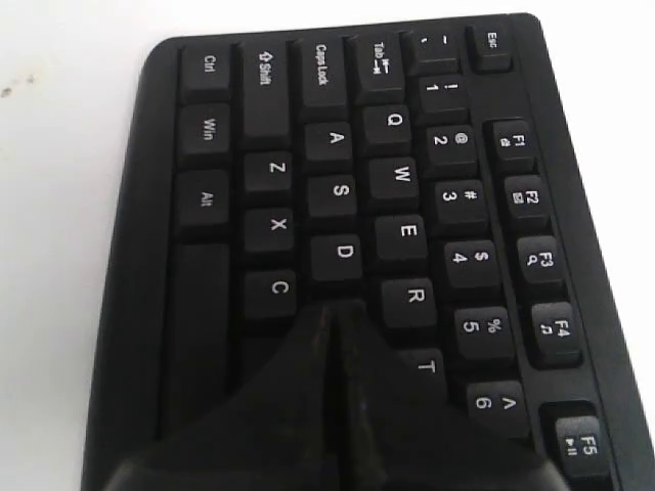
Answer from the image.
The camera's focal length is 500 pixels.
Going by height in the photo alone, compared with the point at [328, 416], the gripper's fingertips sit higher.
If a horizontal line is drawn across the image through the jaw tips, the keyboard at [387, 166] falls above it.
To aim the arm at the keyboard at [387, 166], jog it 1.7 centimeters right and 3.7 centimeters up.
